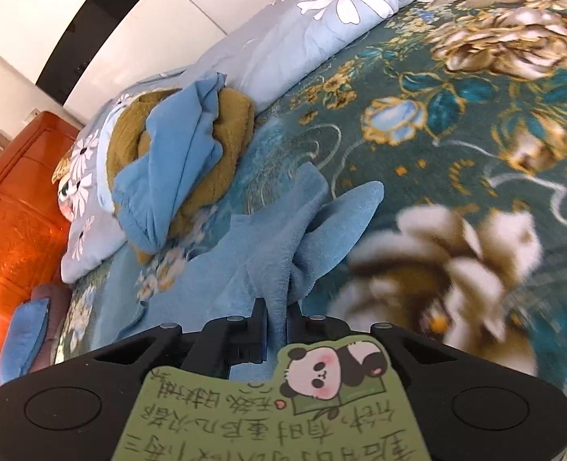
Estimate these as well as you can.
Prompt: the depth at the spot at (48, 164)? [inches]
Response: 46.2 in

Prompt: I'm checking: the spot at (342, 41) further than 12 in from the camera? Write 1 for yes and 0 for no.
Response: 1

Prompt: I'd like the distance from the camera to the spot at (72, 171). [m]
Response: 1.001 m

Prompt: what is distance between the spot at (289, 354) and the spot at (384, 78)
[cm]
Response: 36.0 cm

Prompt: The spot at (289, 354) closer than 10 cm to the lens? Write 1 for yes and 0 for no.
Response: 1

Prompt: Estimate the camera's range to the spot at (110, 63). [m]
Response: 1.425 m

